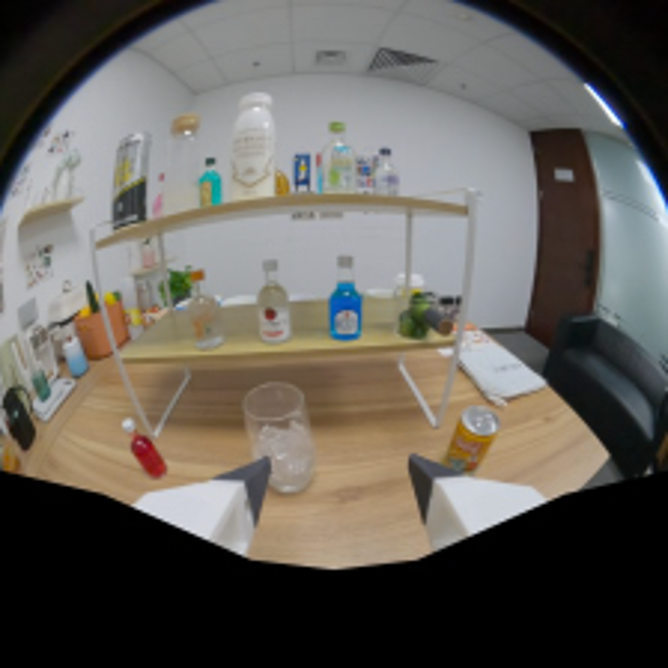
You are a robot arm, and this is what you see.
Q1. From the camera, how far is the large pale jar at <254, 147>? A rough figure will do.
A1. Somewhere near 21 cm.

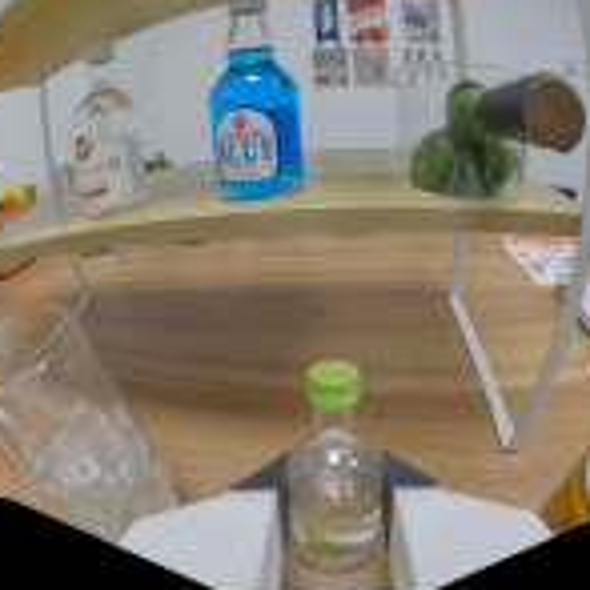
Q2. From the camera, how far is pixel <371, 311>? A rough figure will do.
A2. Somewhere near 35 cm.

